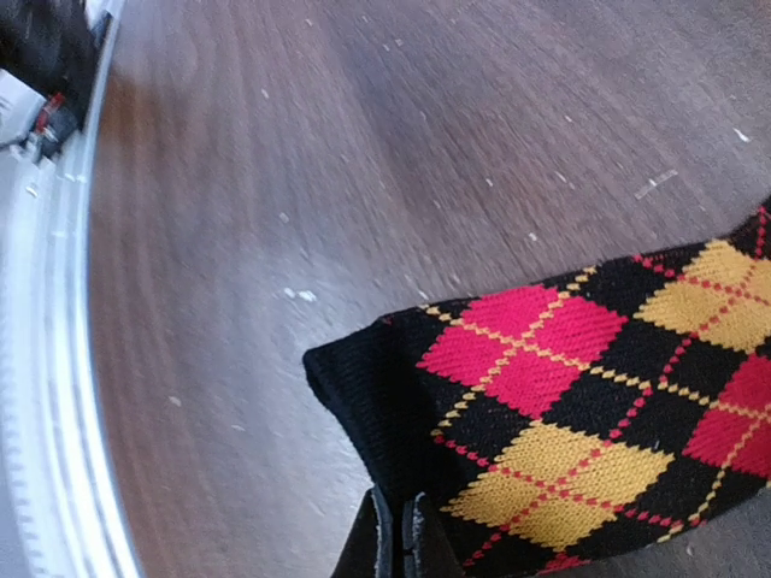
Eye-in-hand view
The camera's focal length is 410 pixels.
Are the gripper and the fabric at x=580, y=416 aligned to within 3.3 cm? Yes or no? no
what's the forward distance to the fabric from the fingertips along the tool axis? Looks like 0.7 cm.
